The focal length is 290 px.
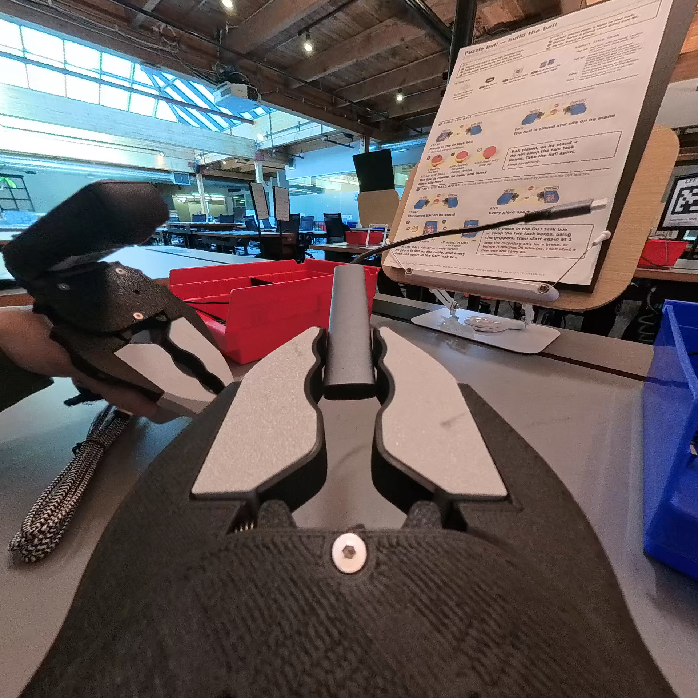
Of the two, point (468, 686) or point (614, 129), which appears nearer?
point (468, 686)

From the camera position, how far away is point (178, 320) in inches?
9.50

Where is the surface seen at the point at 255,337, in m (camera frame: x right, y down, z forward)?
(-0.122, -0.015, 0.381)

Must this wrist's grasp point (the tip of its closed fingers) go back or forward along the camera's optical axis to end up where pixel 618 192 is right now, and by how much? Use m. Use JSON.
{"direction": "forward", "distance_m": 0.206}

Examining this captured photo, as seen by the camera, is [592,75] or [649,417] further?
[592,75]

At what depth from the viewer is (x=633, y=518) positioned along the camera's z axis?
19.0cm

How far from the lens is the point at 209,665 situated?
1.53 inches

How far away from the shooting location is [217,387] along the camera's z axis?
0.792 ft

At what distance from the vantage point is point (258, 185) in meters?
2.819

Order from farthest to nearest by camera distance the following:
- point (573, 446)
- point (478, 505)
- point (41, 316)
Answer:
1. point (573, 446)
2. point (41, 316)
3. point (478, 505)

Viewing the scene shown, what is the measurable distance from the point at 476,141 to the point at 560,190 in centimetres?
16.5

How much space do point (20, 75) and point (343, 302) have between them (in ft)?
25.346

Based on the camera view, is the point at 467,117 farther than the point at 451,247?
Yes

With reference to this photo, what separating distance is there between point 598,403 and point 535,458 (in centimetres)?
33.5

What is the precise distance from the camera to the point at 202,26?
4164mm

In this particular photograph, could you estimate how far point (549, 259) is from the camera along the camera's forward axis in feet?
1.232

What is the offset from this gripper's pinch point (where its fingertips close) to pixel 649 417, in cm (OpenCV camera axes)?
(26.0, 6.8, 10.9)

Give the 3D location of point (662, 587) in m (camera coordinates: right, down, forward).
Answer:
(0.165, 0.125, 0.154)

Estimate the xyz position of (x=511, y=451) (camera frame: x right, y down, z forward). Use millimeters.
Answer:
(40, 25, 72)

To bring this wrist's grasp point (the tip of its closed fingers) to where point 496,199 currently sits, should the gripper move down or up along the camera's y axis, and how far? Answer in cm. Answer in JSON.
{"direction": "up", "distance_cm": 21.0}

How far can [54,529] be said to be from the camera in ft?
0.548

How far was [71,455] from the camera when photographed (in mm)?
234

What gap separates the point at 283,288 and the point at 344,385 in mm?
296

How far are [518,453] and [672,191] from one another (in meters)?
2.794

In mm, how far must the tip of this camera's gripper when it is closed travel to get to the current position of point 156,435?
220

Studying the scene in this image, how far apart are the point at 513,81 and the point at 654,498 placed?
0.593 m

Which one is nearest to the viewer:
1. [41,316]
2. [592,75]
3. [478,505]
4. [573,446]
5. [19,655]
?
[478,505]
